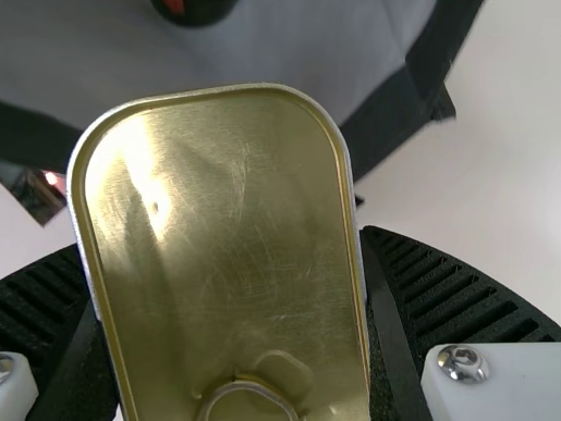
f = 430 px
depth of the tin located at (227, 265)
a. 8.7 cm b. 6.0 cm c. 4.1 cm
a. 8.7 cm
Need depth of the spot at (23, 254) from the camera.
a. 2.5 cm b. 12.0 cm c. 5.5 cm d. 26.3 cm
d. 26.3 cm
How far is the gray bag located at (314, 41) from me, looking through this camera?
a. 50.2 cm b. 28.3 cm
b. 28.3 cm
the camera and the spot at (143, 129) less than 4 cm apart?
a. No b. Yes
a. No
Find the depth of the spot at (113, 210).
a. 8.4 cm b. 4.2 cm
a. 8.4 cm
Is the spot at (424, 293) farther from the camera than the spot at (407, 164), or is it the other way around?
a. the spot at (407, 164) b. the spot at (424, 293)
a. the spot at (407, 164)
